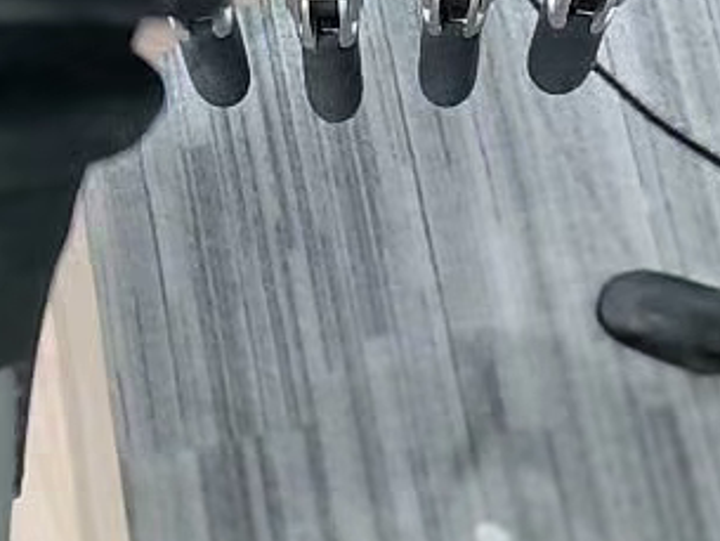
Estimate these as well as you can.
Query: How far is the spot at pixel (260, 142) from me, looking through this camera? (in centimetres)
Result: 65.2 centimetres
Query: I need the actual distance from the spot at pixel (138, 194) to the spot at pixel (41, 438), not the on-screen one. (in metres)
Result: 0.228 metres
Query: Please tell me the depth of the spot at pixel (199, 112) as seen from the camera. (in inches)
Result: 26.2 inches
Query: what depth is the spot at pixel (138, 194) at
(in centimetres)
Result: 66.9 centimetres
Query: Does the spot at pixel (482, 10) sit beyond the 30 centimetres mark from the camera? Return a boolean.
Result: False
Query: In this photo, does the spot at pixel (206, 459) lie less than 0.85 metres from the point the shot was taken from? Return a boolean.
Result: True
